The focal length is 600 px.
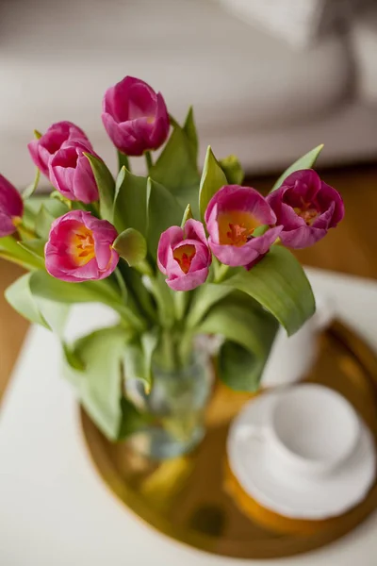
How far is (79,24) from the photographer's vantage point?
54.0 inches

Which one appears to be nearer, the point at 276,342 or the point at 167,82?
the point at 276,342

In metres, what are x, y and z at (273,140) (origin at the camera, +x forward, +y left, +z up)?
(1.52, -0.22, 0.36)

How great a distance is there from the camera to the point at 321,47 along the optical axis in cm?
136

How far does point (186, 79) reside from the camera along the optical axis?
130 cm

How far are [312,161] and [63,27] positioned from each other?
41.9 inches

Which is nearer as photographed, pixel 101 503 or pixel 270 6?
pixel 101 503

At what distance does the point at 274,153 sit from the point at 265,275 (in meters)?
1.12

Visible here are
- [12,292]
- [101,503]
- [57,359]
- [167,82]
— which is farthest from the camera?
[167,82]

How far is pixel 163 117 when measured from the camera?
1.59 ft

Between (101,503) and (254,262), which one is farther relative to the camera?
(101,503)

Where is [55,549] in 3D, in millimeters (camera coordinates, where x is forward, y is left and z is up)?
(718, 161, -321)

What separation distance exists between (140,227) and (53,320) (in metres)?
0.13

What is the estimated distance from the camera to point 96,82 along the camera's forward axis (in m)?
1.28

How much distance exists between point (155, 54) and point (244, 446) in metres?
0.92

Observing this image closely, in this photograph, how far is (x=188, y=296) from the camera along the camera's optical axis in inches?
23.7

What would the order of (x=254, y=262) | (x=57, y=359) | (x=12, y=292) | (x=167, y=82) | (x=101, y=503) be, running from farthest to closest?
(x=167, y=82) > (x=57, y=359) > (x=101, y=503) > (x=12, y=292) > (x=254, y=262)

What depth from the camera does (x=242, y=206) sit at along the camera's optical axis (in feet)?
1.43

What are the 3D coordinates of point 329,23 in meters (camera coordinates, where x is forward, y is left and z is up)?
(1.34, -0.32, 0.59)

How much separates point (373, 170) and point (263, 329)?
1.29m

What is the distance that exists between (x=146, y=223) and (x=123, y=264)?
0.05m

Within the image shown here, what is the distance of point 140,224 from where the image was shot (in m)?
0.53

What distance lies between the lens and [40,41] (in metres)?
1.32
